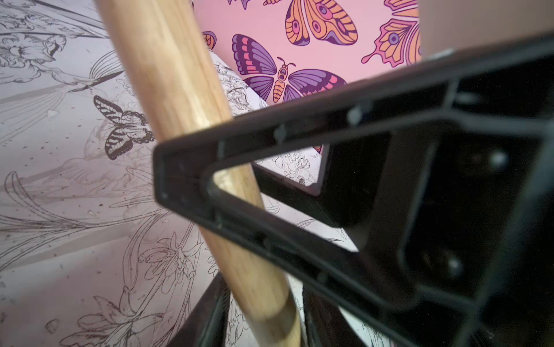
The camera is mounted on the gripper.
distance from fingertips to the wooden handle at (153, 29) - 9.9 cm
